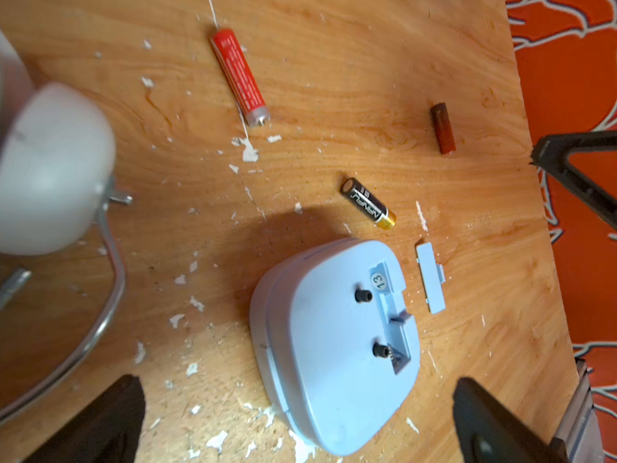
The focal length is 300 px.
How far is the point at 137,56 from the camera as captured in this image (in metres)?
0.14

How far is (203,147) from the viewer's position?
15.4 centimetres

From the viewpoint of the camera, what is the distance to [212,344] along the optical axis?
146 mm

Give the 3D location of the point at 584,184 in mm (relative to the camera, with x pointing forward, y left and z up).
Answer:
(168, -155, 25)

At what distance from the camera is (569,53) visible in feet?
1.69

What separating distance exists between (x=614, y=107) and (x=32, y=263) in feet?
2.40

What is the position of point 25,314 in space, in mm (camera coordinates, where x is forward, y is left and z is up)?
(106, 101, -28)

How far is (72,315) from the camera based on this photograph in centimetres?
11.4

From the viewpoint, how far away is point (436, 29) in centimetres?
33.8

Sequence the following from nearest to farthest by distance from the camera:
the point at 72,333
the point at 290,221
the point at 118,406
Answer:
the point at 118,406, the point at 72,333, the point at 290,221

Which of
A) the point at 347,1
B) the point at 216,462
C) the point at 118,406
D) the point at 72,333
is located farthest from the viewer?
the point at 347,1

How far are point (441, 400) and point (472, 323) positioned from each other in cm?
8.7

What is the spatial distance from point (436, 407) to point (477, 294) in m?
0.13

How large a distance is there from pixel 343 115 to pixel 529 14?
0.58 meters

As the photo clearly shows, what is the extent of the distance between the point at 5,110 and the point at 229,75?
4.06 inches

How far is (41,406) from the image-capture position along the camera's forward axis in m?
0.11

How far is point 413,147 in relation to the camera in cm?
27.9

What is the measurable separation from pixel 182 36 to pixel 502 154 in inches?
16.93

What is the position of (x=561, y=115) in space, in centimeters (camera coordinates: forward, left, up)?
(53.2, -45.2, 19.5)

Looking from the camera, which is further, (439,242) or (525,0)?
(525,0)

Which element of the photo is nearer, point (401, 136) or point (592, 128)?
point (401, 136)

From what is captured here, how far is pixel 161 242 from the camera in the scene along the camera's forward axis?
0.14m

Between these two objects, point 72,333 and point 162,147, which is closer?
point 72,333
